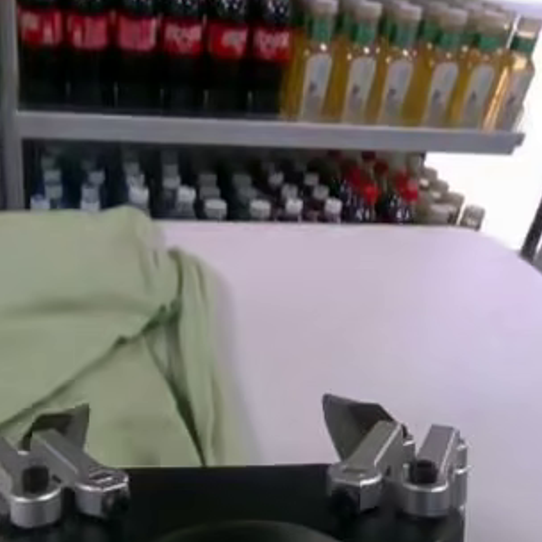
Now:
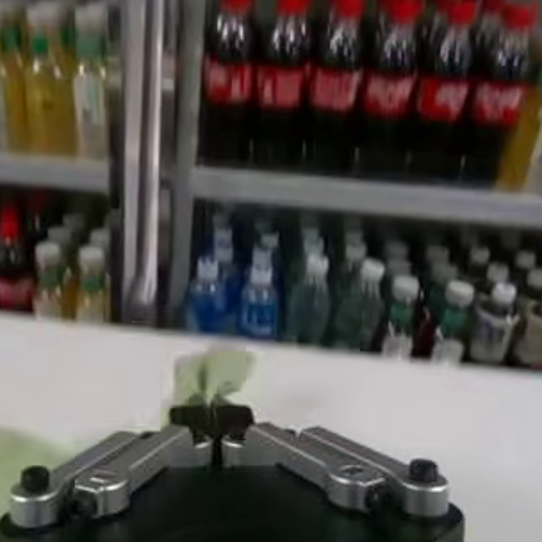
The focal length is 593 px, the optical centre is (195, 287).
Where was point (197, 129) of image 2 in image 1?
[16, 73]
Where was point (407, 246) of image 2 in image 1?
[216, 175]
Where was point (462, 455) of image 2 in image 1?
[218, 267]
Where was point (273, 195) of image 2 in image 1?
[93, 131]
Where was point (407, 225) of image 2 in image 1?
[215, 157]
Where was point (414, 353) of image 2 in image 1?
hidden
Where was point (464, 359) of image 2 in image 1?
hidden
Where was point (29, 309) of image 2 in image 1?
out of view
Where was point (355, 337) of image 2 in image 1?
hidden
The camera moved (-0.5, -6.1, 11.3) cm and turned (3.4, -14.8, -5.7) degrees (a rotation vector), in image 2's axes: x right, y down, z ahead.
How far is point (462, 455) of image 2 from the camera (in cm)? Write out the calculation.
Match in image 1: (218, 267)
Lens distortion: small
Without the rotation = (218, 267) rotated by (-3.4, 14.8, 5.7) degrees = (377, 313)
Parallax in y = 313 - 455 = -142 px
Pixels from centre = 313 - 287 = 26 px
Depth = (focal length * move down - pixels from centre * move ahead) / parallax = (593 * (-6.1) - 26 * 11.3) / (-142) = (-3617.3 - 293.8) / (-142) = -3911.1 / (-142) = 27.5 cm
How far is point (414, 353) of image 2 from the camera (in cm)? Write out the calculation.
Match in image 1: hidden, so can't triangulate
Depth ~ 92.9 cm
